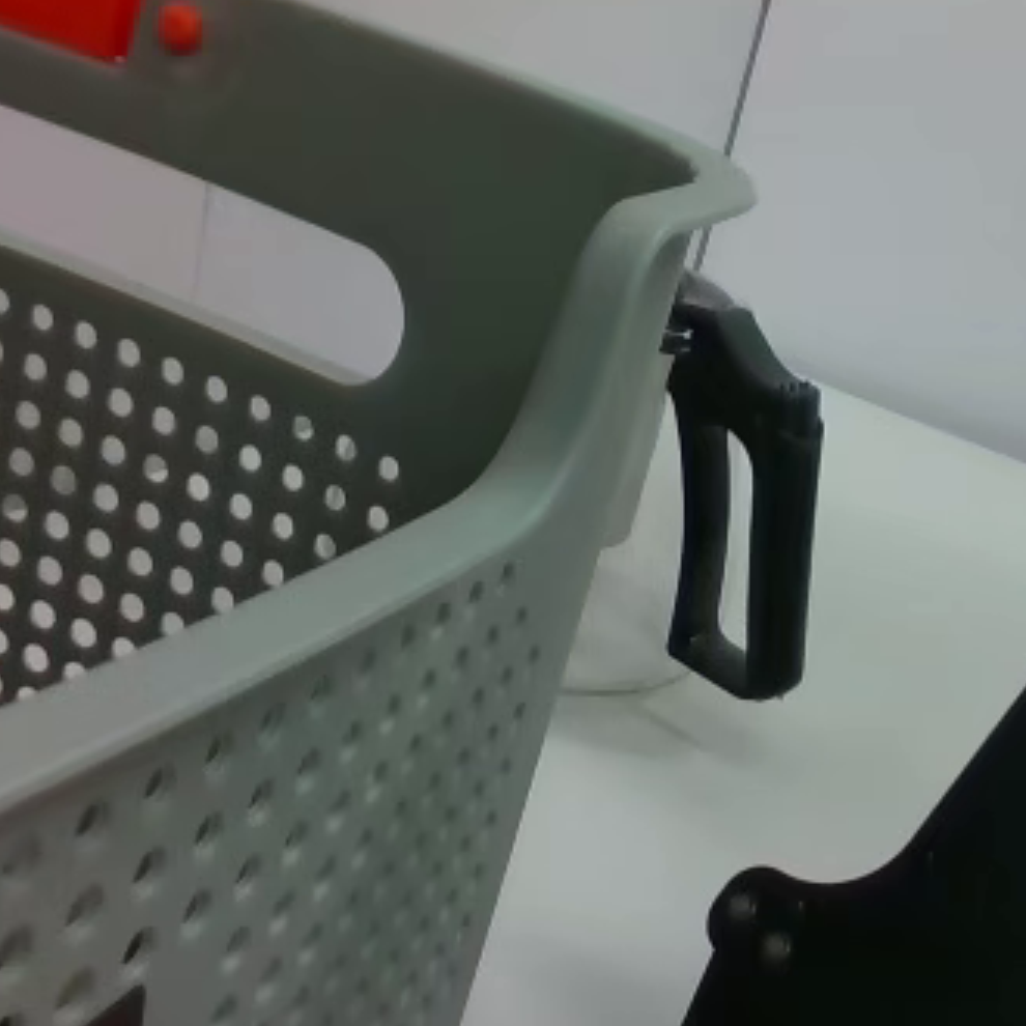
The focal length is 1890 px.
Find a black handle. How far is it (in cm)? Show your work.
Location: (732, 387)
Edge pixels: (746, 309), (746, 697)
Apparent span = 697 - 309 = 388 px
True span ≈ 10.9 cm
Depth = focal length * true span / apparent span = 1890 * 10.9 / 388 = 53.1 cm
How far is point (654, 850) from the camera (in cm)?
49.0
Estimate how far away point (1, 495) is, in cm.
38.5
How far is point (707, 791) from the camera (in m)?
0.525
